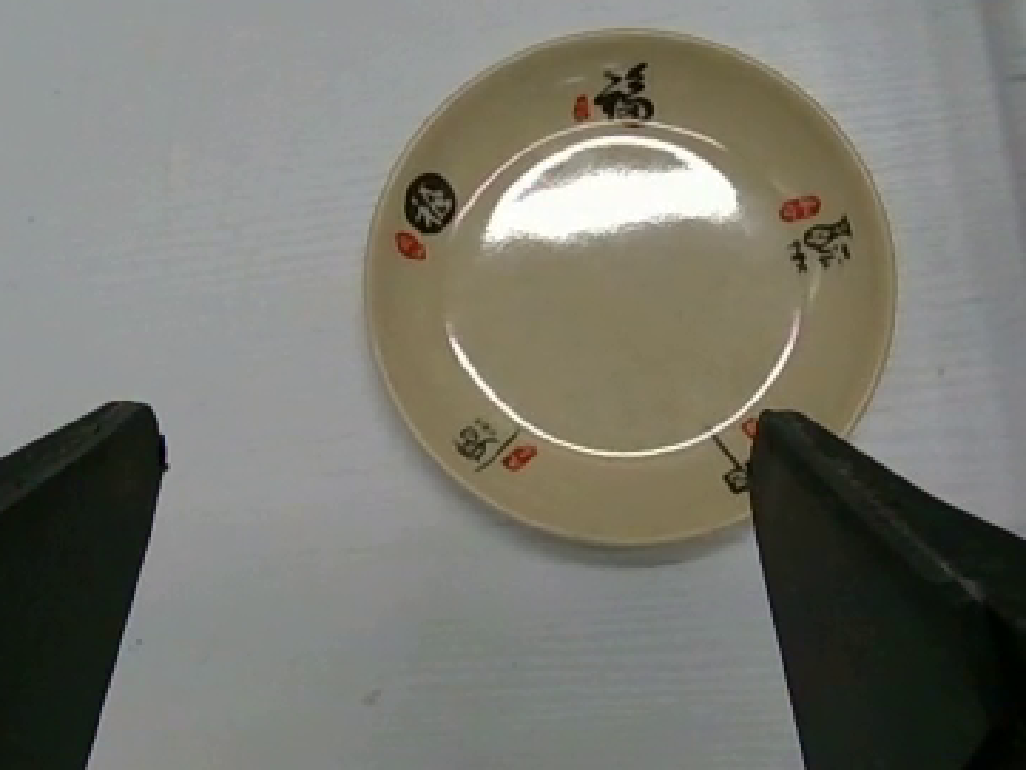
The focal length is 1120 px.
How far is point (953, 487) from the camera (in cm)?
31.5
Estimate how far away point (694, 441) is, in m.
0.321
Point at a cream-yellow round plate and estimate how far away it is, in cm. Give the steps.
Pixel: (632, 254)
Edges: (427, 451), (825, 116)
Apparent span = sqrt((825 - 427)**2 + (451 - 116)**2) = 520 px
True span ~ 15.1 cm
Depth = focal length * true span / apparent span = 1120 * 15.1 / 520 = 32.5 cm
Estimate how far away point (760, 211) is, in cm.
33.2
